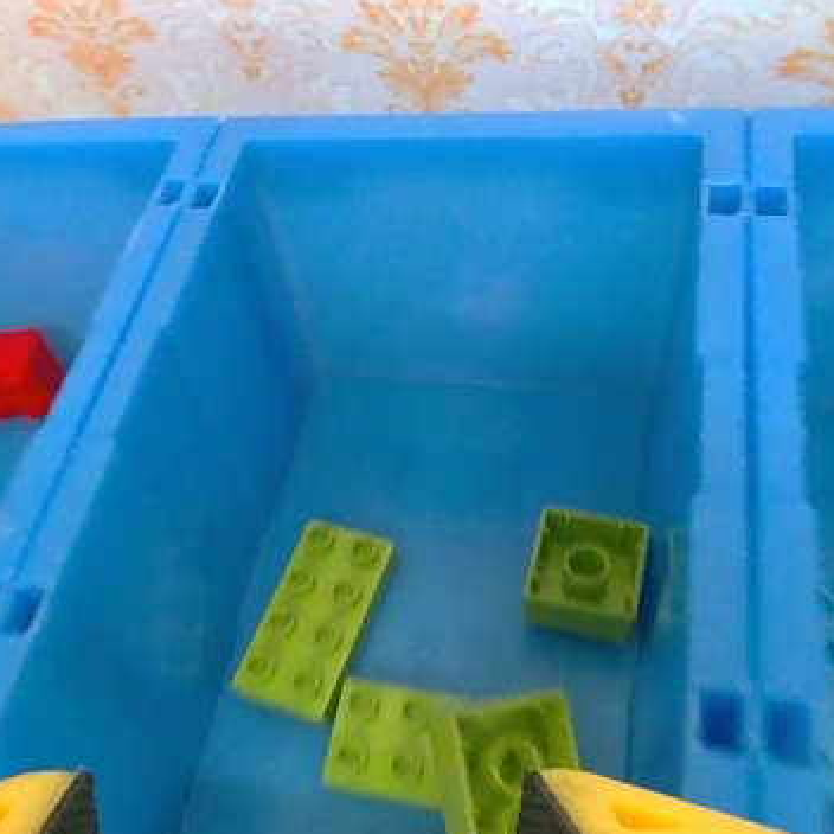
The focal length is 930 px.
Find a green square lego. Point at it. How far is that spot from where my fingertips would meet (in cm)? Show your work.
Where the fingertips would meet: at (307, 812), depth ≈ 9.3 cm
Green square lego: at (586, 576), depth ≈ 28.2 cm
Ahead = object depth - fingertip depth = 28.2 - 9.3 = 18.9 cm
Right of the fingertips ≈ 8.6 cm
Down from the fingertips ≈ -0.1 cm
Straight-line distance = sqrt(ahead^2 + right^2 + down^2) = sqrt(18.9^2 + 8.6^2 + (-0.1)^2) = 20.8 cm
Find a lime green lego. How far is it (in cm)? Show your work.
Location: (306, 638)
Edge pixels: (277, 706), (349, 531)
Apparent size = sqrt((349 - 277)^2 + (706 - 531)^2) = 189 px
Real size ≈ 6.3 cm
Depth = focal length * real size / apparent size = 930 * 6.3 / 189 = 31.0 cm
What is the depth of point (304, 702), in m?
0.282
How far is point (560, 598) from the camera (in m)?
0.279
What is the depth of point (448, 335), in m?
0.327
